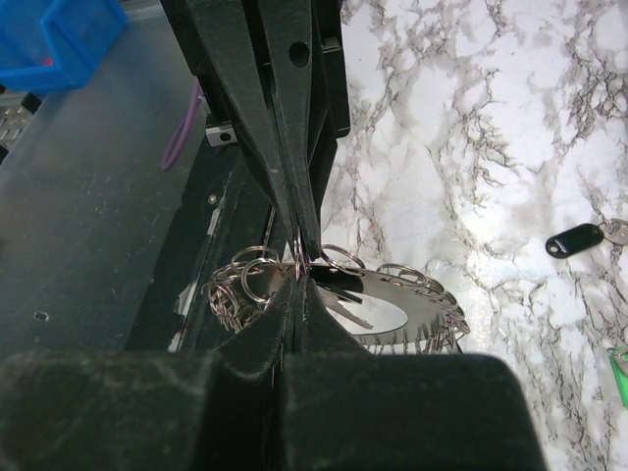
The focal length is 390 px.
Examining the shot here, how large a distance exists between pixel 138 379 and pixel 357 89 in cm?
52.0

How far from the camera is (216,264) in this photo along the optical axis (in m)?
0.424

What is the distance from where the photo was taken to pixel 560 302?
319mm

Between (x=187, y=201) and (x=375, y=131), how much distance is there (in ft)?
0.806

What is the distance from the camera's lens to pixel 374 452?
0.097 feet

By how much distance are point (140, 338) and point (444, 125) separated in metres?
0.407

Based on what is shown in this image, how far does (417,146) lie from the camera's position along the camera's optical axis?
0.435 meters

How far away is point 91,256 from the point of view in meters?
0.479

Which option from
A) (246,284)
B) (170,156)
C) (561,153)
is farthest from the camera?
(170,156)

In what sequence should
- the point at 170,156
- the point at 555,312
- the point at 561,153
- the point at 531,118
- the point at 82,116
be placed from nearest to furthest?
the point at 555,312 → the point at 561,153 → the point at 531,118 → the point at 170,156 → the point at 82,116

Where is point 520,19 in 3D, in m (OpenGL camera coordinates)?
(0.264, 0.282, -0.492)

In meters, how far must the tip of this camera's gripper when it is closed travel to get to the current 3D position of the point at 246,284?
0.056

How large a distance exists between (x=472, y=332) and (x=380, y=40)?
0.422 meters

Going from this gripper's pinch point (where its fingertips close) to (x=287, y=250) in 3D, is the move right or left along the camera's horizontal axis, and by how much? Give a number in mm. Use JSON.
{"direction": "left", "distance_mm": 25}

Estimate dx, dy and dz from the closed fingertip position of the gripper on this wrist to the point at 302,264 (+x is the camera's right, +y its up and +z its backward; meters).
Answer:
(0.000, 0.008, -0.016)

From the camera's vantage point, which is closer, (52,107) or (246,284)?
(246,284)

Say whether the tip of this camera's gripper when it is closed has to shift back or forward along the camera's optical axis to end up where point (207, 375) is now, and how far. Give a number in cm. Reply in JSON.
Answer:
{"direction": "back", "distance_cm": 11.1}

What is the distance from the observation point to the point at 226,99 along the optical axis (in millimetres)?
171

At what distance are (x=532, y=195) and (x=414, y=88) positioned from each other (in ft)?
0.659

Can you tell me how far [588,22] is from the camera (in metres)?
0.460

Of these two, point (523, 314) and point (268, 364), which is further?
point (523, 314)

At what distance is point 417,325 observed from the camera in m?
0.204

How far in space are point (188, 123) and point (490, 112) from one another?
40.0 centimetres

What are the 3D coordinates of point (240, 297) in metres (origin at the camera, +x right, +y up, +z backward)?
(-0.040, -0.032, -0.206)

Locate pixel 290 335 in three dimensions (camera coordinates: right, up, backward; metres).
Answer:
(-0.006, -0.023, -0.093)

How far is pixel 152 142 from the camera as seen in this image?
21.87 inches

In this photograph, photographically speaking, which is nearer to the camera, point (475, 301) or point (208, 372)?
point (208, 372)
